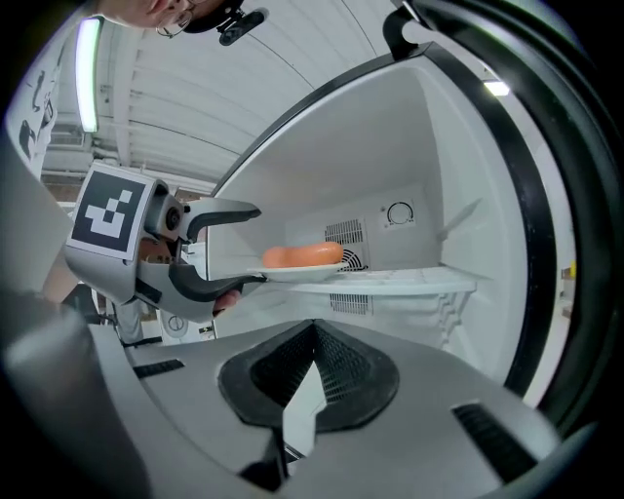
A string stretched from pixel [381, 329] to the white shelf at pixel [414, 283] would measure 20.4 centimeters.
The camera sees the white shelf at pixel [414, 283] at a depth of 9.6 centimeters.
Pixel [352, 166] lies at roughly 17.6 centimeters from the camera.
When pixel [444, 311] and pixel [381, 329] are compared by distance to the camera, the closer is pixel [444, 311].
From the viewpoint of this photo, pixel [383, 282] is 11.8 centimeters away.
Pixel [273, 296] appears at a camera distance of 34.1 centimeters.
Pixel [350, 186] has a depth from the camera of 22.9 centimeters.
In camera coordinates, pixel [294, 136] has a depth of 12.6 centimeters.
